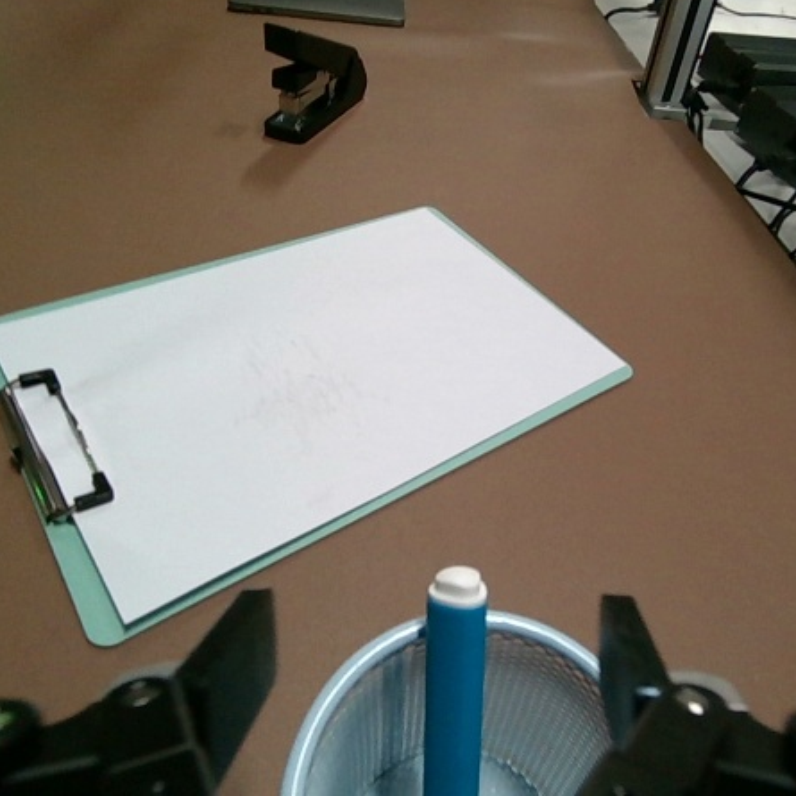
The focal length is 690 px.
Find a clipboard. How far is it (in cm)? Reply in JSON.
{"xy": [424, 353], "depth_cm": 41.1}
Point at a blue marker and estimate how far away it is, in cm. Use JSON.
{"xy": [457, 598], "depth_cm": 16.7}
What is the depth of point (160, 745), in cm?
9.9
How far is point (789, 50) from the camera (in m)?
0.84
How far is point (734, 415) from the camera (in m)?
0.41
